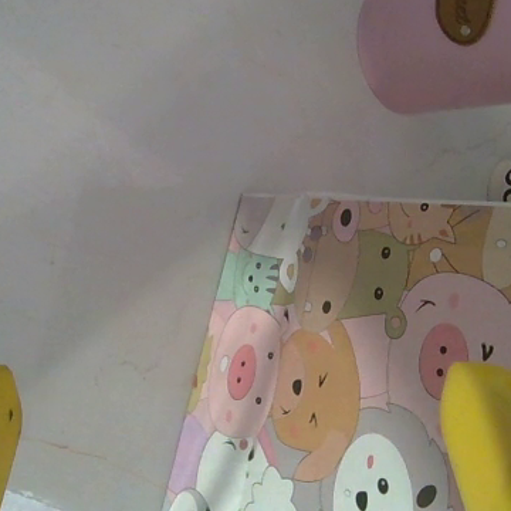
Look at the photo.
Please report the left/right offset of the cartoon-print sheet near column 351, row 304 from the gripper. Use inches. 2.2 to the right
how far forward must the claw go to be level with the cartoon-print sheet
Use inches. 5.1
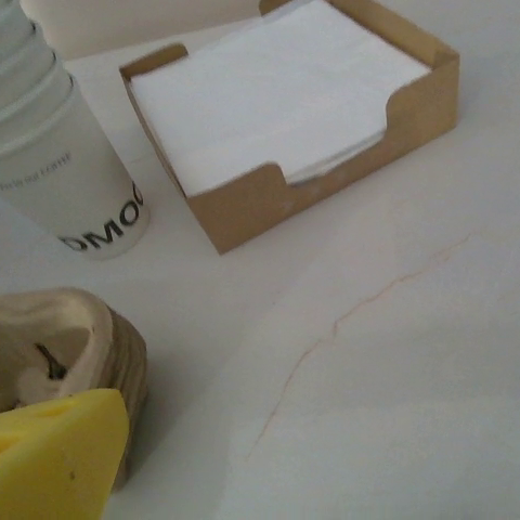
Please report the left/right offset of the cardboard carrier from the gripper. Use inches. 2.3 to the left
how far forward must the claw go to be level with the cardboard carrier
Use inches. 7.5
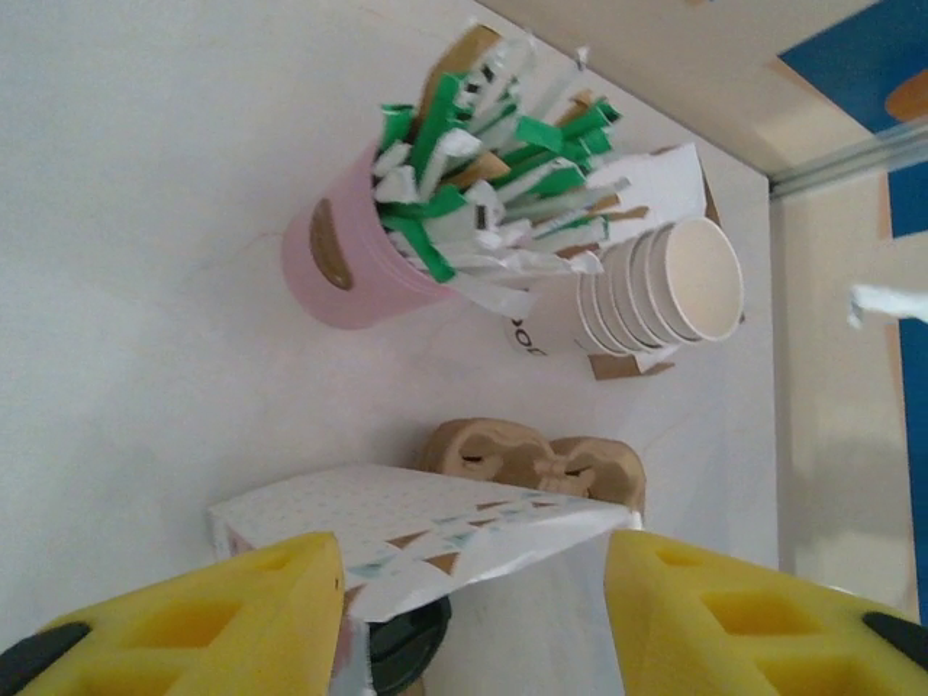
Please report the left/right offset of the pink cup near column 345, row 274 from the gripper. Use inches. 3.0 to the left
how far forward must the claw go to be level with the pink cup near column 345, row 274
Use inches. 10.3
